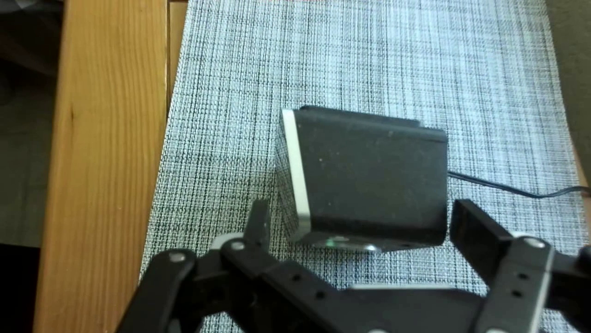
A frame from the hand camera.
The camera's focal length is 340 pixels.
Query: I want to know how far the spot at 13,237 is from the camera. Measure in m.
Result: approximately 0.823 m
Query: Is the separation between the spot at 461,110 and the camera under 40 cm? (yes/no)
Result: yes
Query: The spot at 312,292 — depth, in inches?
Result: approximately 3.4 in
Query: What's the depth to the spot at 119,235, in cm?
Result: approximately 23.1 cm
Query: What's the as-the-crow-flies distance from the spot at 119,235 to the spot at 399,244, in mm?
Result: approximately 184 mm
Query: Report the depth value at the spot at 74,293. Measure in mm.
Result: approximately 219 mm
